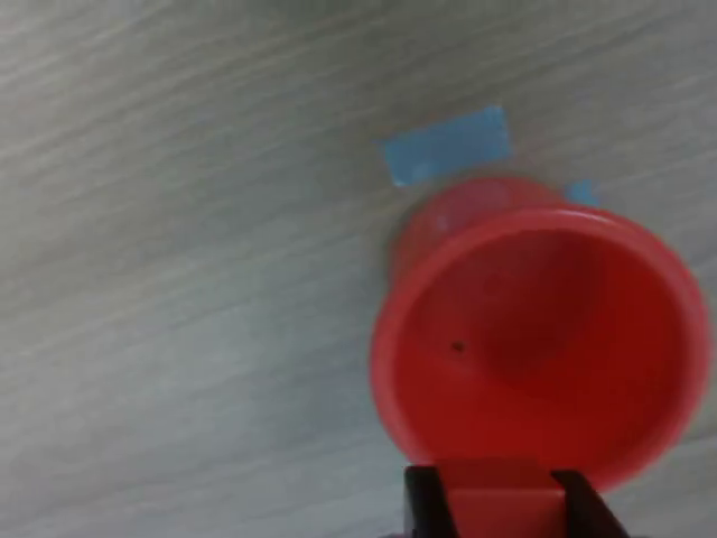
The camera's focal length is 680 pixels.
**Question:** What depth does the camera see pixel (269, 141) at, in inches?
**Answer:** 9.6 in from the camera.

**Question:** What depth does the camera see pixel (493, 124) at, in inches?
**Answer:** 9.5 in from the camera.

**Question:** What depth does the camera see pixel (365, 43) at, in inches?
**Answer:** 9.1 in from the camera.

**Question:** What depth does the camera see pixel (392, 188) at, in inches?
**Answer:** 9.9 in from the camera.

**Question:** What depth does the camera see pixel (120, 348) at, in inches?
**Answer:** 10.8 in from the camera.

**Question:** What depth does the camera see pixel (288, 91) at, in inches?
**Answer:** 9.4 in from the camera.

